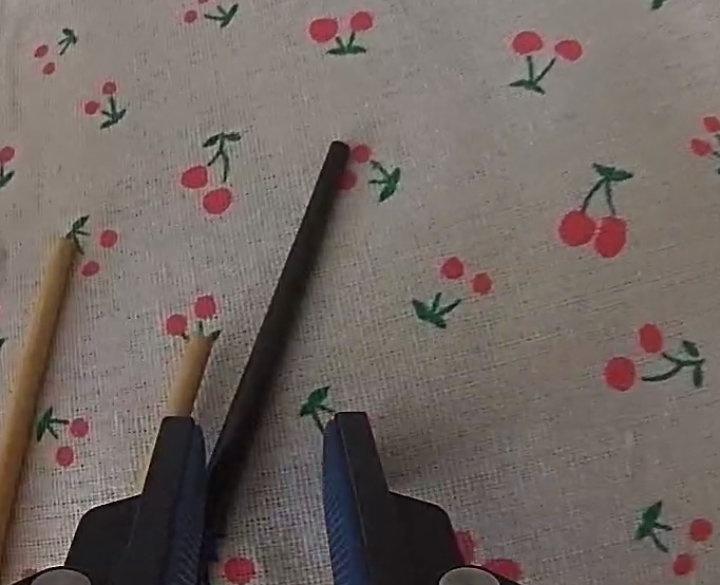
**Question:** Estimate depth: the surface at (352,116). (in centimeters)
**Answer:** It's roughly 15.2 centimeters from the lens.

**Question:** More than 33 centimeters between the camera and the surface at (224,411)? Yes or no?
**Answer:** no

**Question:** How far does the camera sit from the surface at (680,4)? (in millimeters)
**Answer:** 146 millimeters from the camera.

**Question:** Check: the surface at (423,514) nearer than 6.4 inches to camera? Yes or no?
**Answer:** yes

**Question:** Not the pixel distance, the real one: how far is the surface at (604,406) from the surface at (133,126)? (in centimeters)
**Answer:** Around 11.1 centimeters, point to point.

